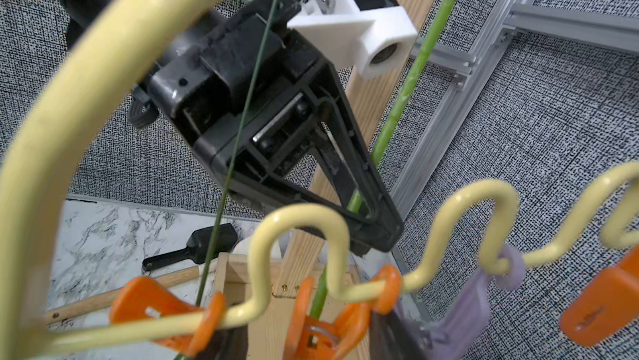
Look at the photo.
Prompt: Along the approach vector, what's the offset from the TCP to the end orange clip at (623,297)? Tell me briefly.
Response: 1.0 centimeters in the pointing direction.

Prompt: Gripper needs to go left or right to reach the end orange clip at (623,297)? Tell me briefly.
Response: Right, that's it.

